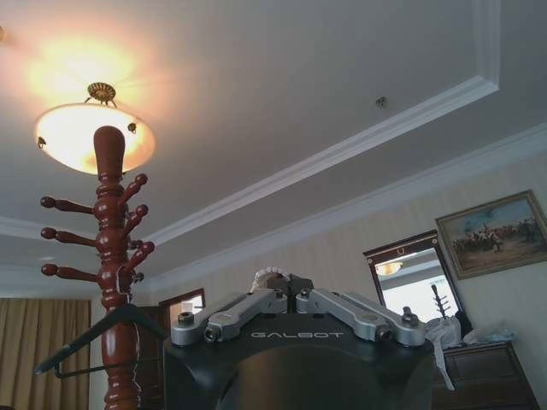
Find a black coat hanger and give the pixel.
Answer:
[104,323]

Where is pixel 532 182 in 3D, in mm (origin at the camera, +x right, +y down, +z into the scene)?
(2319, -225, 2928)

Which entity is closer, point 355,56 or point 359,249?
point 355,56

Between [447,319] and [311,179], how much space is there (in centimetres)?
165.1

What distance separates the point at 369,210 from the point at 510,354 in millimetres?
1781

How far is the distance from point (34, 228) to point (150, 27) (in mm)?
2610

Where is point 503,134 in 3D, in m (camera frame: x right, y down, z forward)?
(2.100, -0.658, 2.972)

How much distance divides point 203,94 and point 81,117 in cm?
77.6

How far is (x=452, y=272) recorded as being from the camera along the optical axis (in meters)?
3.084

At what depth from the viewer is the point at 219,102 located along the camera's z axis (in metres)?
2.186

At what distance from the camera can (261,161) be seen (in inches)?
116.13

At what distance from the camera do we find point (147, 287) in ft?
17.490

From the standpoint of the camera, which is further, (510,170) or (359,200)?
(359,200)

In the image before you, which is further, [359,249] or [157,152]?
[359,249]

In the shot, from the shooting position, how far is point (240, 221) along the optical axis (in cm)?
376.2

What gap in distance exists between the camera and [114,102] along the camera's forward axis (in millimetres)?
2025

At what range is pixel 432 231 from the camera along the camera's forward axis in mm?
3230

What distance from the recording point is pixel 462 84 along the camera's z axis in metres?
2.426
